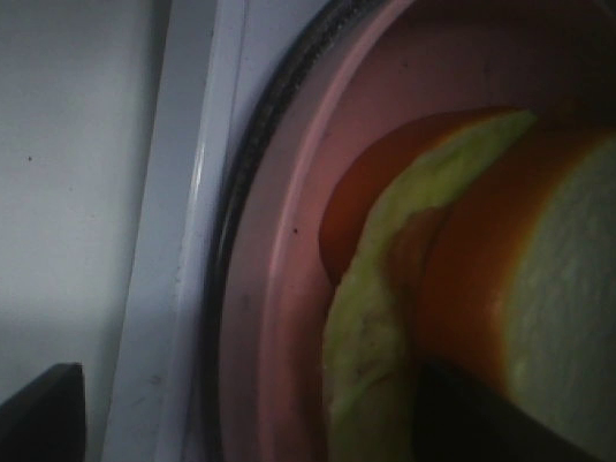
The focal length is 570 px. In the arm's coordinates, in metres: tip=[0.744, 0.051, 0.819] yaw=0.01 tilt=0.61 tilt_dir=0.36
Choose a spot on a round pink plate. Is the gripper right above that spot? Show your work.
Round pink plate: at (274, 347)
Spot straight below the gripper: (252, 403)
Error right in the image: about -0.002 m
Error up in the image: about 0.015 m
Image right, in the arm's axes = (cos(yaw), sin(yaw)) = (cos(0.01), sin(0.01)) = (1.000, 0.010)
Image up, in the arm's axes = (-sin(yaw), cos(yaw)) = (-0.010, 1.000)
Move = error right * image right + error up * image up = -0.002 * (1.000, 0.010) + 0.015 * (-0.010, 1.000) = (-0.002, 0.015) m
Goal = tip + move = (0.744, 0.051) + (-0.002, 0.015) = (0.742, 0.066) m
Distance to move = sqrt((-0.002)^2 + 0.015^2) = 0.015 m
Lined up (within 0.02 m)? 0.015 < 0.02, so yes
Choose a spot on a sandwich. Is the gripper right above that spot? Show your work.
Sandwich: at (458, 278)
Spot straight below the gripper: (252, 403)
Error right in the image: about 0.047 m
Error up in the image: about 0.025 m
Image right, in the arm's axes = (cos(yaw), sin(yaw)) = (cos(0.01), sin(0.01)) = (1.000, 0.010)
Image up, in the arm's axes = (-sin(yaw), cos(yaw)) = (-0.010, 1.000)
Move = error right * image right + error up * image up = 0.047 * (1.000, 0.010) + 0.025 * (-0.010, 1.000) = (0.047, 0.025) m
Goal = tip + move = (0.744, 0.051) + (0.047, 0.025) = (0.791, 0.076) m
Distance to move = sqrt(0.047^2 + 0.025^2) = 0.053 m
Lined up (within 0.02 m)? 0.053 >= 0.02, so no
